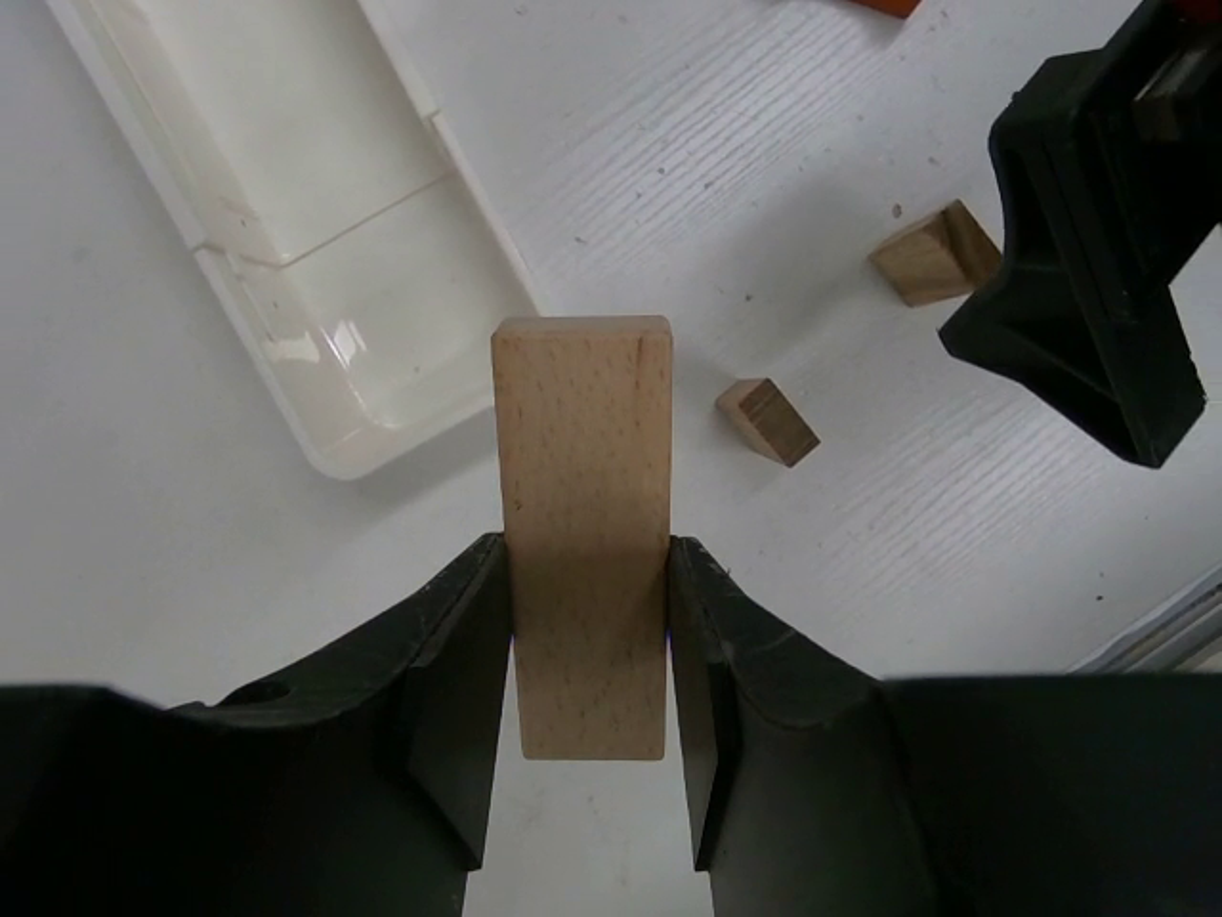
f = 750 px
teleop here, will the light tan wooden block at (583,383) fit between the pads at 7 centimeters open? yep
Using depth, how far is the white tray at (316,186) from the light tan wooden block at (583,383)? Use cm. As the crow flies, the white tray at (316,186) to the light tan wooden block at (583,383) is 23.5 centimeters.
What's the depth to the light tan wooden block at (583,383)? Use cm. The photo places the light tan wooden block at (583,383) at a depth of 12.6 centimeters.
